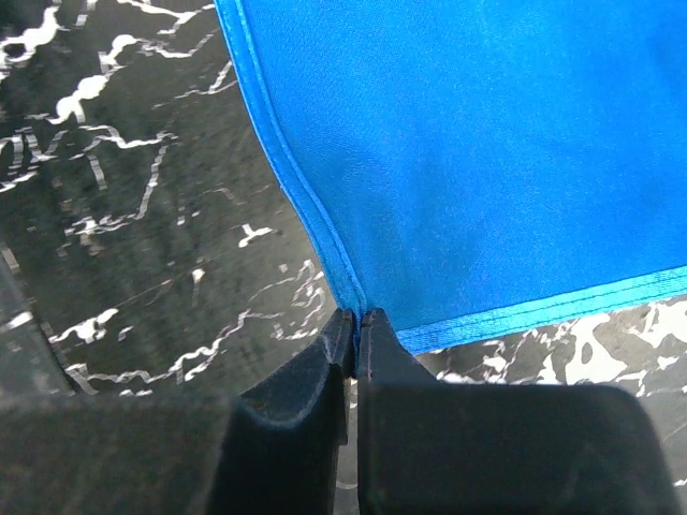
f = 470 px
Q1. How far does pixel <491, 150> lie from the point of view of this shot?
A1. I'd say 6.0 inches.

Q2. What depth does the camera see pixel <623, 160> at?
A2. I'd say 5.8 inches.

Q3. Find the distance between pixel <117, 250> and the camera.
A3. 9.1 inches.

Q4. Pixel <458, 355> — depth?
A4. Around 7.5 inches.

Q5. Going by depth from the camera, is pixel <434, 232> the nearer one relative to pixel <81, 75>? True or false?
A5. true

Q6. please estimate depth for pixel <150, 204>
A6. Estimated at 8.7 inches.

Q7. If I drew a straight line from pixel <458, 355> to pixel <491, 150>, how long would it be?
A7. I get 3.4 inches.

